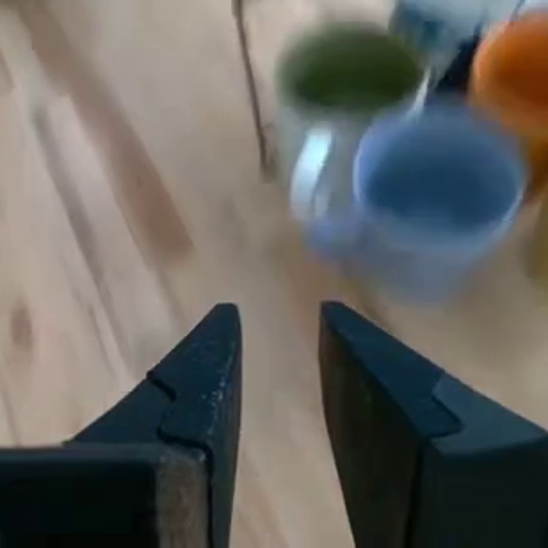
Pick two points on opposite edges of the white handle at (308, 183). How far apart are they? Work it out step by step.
Actual size ≈ 5.9 cm
Opposite edges: (305, 221), (315, 126)
Size in pixels = sqrt((315 - 305)^2 + (221 - 126)^2) = 96 px
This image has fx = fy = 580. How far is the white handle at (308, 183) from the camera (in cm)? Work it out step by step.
Depth = focal length * actual size / size in pixels = 580 * 5.9 / 96 = 35.6 cm
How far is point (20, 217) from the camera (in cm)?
50.9
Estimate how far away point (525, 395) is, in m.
0.34
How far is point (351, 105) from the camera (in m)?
0.40
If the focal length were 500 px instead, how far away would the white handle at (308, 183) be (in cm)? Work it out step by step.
Depth = focal length * actual size / size in pixels = 500 * 5.9 / 96 = 30.7 cm
